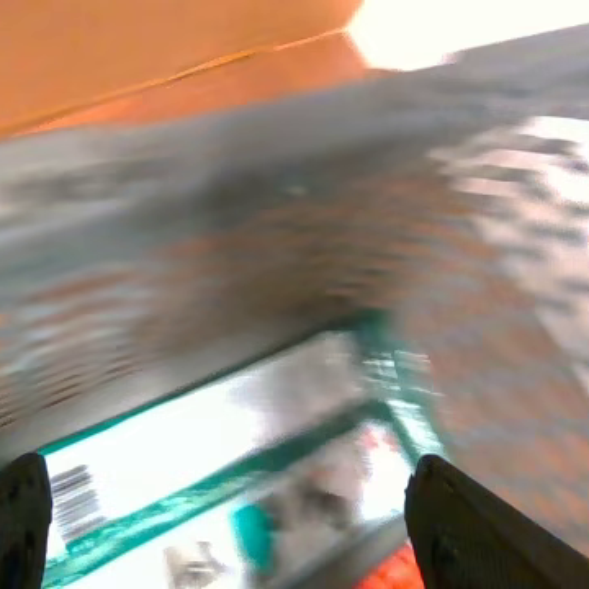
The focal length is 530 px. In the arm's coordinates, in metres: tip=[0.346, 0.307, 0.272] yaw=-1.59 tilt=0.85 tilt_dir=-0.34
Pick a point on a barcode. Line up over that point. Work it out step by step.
Barcode: pixel (77, 506)
Where the gripper would land: (77, 481)
Offset right in the image: about 0.002 m
Offset up in the image: about -0.014 m
Image right, in the arm's axes = (cos(yaw), sin(yaw)) = (cos(-1.59), sin(-1.59)) = (-0.019, -1.000)
Image up, in the arm's axes = (-sin(yaw), cos(yaw)) = (1.000, -0.019)
Move = offset right * image right + offset up * image up = 0.002 * (-0.019, -1.000) + (-0.014) * (1.000, -0.019) = (-0.014, -0.002) m
New position = tip + move = (0.346, 0.307) + (-0.014, -0.002) = (0.332, 0.305) m
Distance to move = sqrt((-0.014)^2 + (-0.002)^2) = 0.014 m
Lined up already (within 0.02 m)? 0.014 < 0.02, so yes
